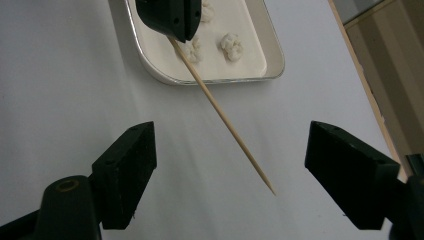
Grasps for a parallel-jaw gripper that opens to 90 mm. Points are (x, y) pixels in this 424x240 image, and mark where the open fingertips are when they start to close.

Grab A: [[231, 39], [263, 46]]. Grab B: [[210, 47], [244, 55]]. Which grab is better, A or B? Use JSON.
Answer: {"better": "B", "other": "finger_hits_object"}

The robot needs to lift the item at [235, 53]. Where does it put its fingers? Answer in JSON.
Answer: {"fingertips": [[211, 30], [243, 70]]}

